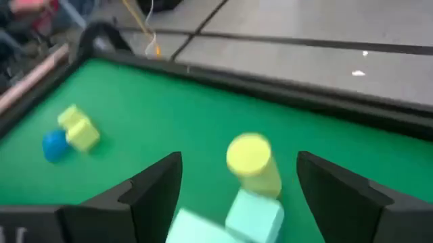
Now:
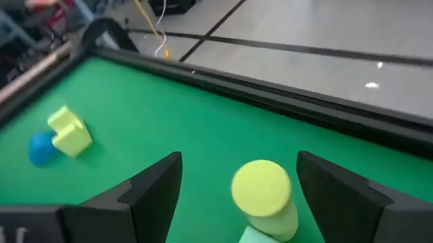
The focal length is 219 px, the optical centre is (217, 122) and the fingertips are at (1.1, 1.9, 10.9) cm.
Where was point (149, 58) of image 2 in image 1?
[147, 57]
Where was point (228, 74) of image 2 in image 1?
[223, 70]
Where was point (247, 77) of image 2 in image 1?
[243, 72]
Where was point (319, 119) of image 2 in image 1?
[312, 106]
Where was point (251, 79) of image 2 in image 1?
[246, 74]
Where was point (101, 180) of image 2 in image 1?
[113, 170]
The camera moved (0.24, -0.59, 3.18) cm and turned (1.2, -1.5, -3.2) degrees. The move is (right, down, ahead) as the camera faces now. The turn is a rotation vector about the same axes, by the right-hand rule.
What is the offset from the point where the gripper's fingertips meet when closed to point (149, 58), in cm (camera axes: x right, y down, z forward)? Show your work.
In image 1: (147, 57)
Lens distortion: small
With the camera's turn undone = (147, 57) rotated by (-1.2, 1.5, 3.2) degrees = (157, 59)
Shift in x = 157 − 149 = 8 px, too small to triangulate
Estimated depth ≈ 31.8 cm
Right of the camera ≈ -10.0 cm
Down from the camera ≈ -9.4 cm
Offset = (right, down, depth) − fingertips = (-10.0, -9.4, 31.8) − (1.1, 1.9, 10.9) = (-11.1, -11.3, 20.9) cm
Is that point where the fingertips would close? no
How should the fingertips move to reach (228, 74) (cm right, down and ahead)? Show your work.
In image 1: (223, 70)
Lens distortion: small
With the camera's turn undone = (223, 70) rotated by (-1.2, 1.5, 3.2) degrees = (231, 75)
Shift in x = 231 − 228 = 3 px, too small to triangulate
Estimated depth ≈ 24.4 cm
Right of the camera = (x − centre x) × depth / focal length = (228 − 217) × 24.4 / 219 = 1.2 cm
Down from the camera = (y − centre y) × depth / focal length = (74 − 122) × 24.4 / 219 = -5.3 cm
Offset = (right, down, depth) − fingertips = (1.2, -5.3, 24.4) − (1.1, 1.9, 10.9) = (0.1, -7.2, 13.5) cm
Is that point where the fingertips would close? no
